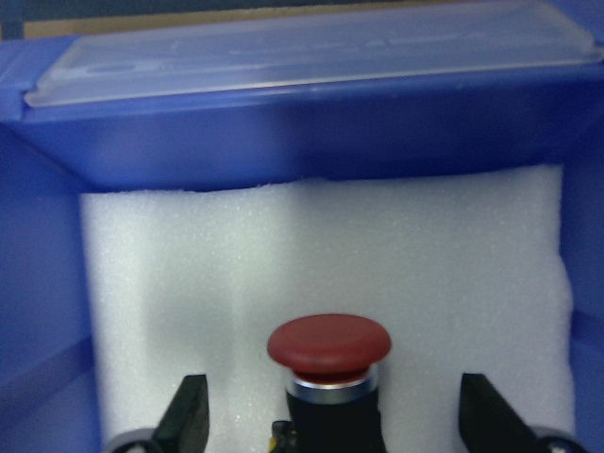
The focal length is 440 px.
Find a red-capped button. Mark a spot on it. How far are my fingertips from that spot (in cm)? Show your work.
Where the fingertips would meet: pixel (338, 385), depth ≈ 16.0 cm
Red-capped button: pixel (326, 348), depth ≈ 12.7 cm
Forward = object depth − fingertip depth = 12.7 − 16.0 = -3.3 cm
Right of the fingertips ≈ -0.6 cm
Down from the fingertips ≈ -2.2 cm
Straight-line distance = √(forward² + right² + down²) = √((-3.3)² + (-0.6)² + (-2.2)²) = 4.0 cm
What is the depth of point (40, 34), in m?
0.185
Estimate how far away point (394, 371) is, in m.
0.159
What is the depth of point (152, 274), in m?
0.158
